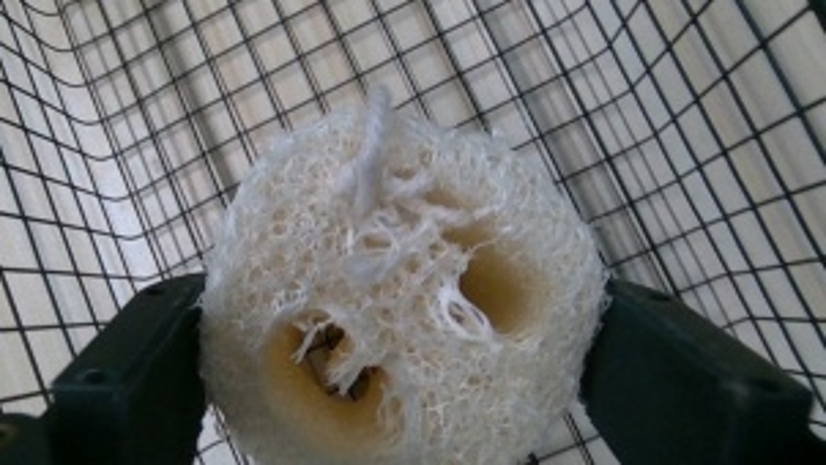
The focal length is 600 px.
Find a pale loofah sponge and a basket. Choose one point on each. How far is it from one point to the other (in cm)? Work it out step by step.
Pale loofah sponge: pixel (406, 272), depth ~ 7.3 cm
Basket: pixel (86, 72), depth ~ 18.8 cm
Offset across the image ~ 10.8 cm
Depth offset = 18.8 - 7.3 = 11.5 cm
Total distance = sqrt(offset across the image**2 + depth offset**2) = sqrt(10.8**2 + 11.5**2) = 15.8 cm
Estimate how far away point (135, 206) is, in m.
0.182
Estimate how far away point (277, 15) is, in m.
0.179
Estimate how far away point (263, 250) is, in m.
0.072
